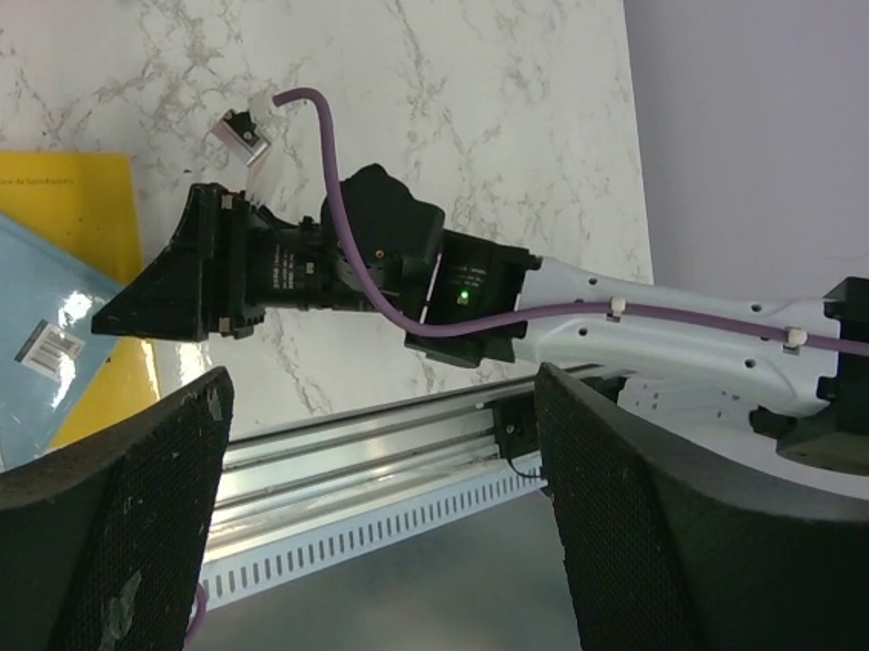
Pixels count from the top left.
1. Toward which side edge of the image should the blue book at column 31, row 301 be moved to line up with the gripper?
right
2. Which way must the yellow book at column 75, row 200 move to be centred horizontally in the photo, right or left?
right
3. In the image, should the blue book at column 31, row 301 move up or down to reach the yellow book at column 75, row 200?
up
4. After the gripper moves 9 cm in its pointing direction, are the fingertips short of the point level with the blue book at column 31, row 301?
yes
